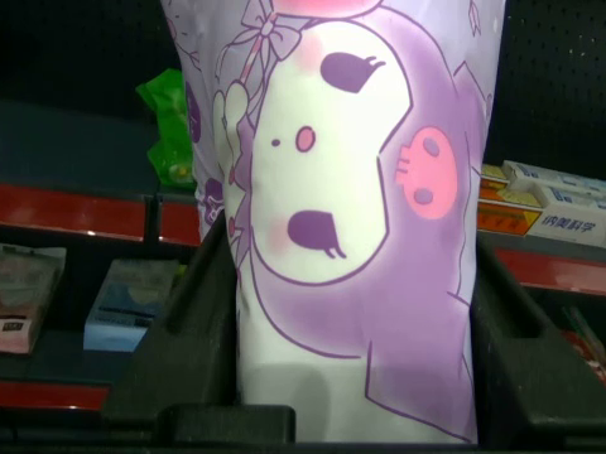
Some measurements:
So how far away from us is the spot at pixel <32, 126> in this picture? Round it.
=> I'd say 45 cm.
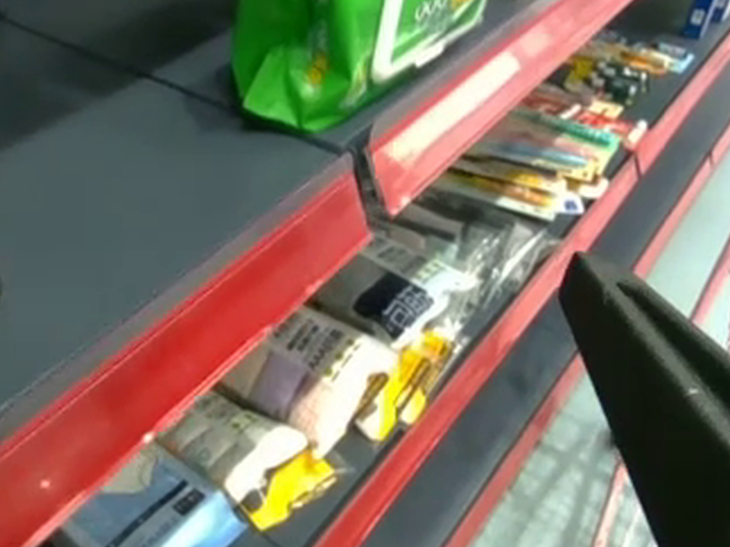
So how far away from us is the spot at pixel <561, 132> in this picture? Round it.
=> I'd say 124 cm.
